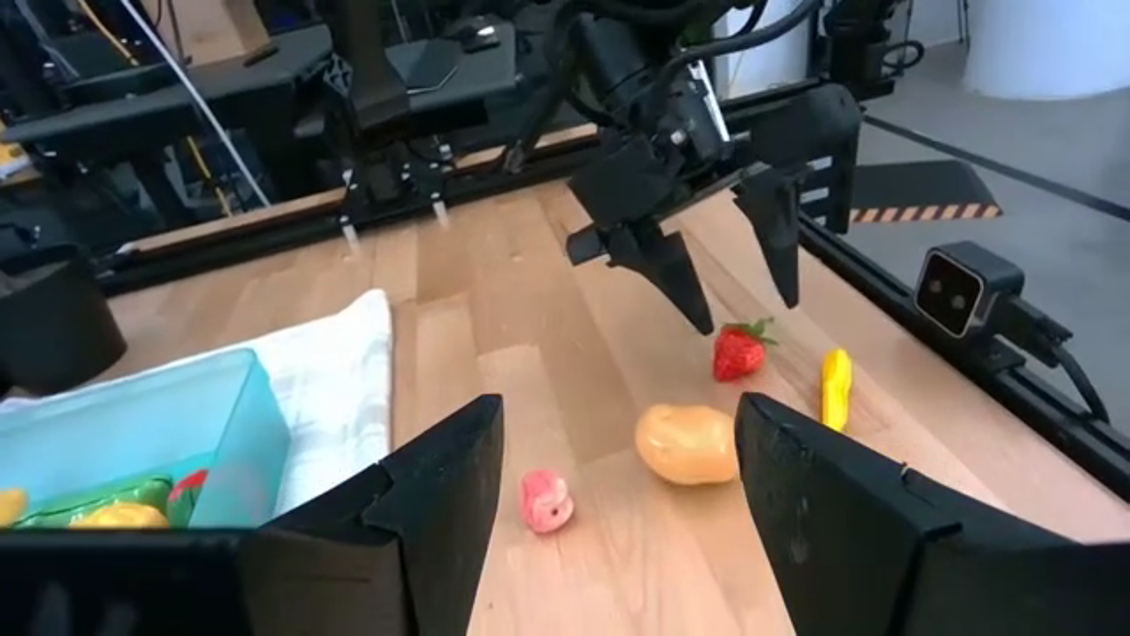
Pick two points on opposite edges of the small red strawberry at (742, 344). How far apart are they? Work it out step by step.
Real size: about 3.2 cm
Edges: (739, 324), (747, 375)
Size in the image = sqrt((747 - 739)^2 + (375 - 324)^2) = 52 px
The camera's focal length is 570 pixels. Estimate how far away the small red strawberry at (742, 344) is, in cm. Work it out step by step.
Depth = focal length * real size / size in the image = 570 * 3.2 / 52 = 35.1 cm
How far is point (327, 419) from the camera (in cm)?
39.4
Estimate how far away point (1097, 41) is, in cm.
272.3
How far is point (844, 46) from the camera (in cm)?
70.0
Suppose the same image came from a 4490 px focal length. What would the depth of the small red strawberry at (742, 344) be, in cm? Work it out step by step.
Depth = focal length * real size / size in the image = 4490 * 3.2 / 52 = 276.3 cm
